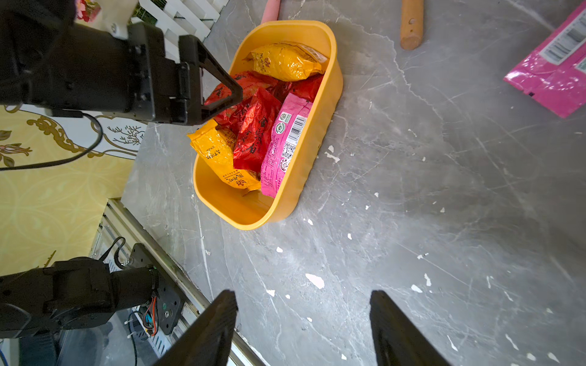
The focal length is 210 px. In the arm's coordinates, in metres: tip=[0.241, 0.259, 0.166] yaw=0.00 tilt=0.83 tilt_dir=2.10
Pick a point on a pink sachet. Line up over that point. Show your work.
Pink sachet: pixel (287, 126)
Where the gripper would land: (367, 262)
Gap right in the picture: about -0.072 m
Gap up in the picture: about 0.148 m
Picture right, in the arm's axes = (cos(yaw), sin(yaw)) = (cos(0.00), sin(0.00)) = (1.000, 0.000)
Picture up, in the arm's axes = (-sin(yaw), cos(yaw)) = (0.000, 1.000)
Move = gap right * picture right + gap up * picture up = -0.072 * (1.000, 0.000) + 0.148 * (0.000, 1.000) = (-0.072, 0.148) m
New position = tip + move = (0.241, 0.259) + (-0.072, 0.148) = (0.169, 0.407) m
Distance to move = sqrt((-0.072)^2 + 0.148^2) = 0.165 m
Lined up already (within 0.02 m)? 0.165 >= 0.02, so no
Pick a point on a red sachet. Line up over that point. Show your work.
Red sachet: pixel (253, 140)
Where the gripper would land: (367, 262)
Gap right in the picture: about -0.118 m
Gap up in the picture: about 0.137 m
Picture right, in the arm's axes = (cos(yaw), sin(yaw)) = (cos(0.00), sin(0.00)) = (1.000, 0.000)
Picture up, in the arm's axes = (-sin(yaw), cos(yaw)) = (0.000, 1.000)
Move = gap right * picture right + gap up * picture up = -0.118 * (1.000, 0.000) + 0.137 * (0.000, 1.000) = (-0.118, 0.137) m
New position = tip + move = (0.241, 0.259) + (-0.118, 0.137) = (0.123, 0.396) m
Distance to move = sqrt((-0.118)^2 + 0.137^2) = 0.181 m
Lined up already (within 0.02 m)? 0.181 >= 0.02, so no
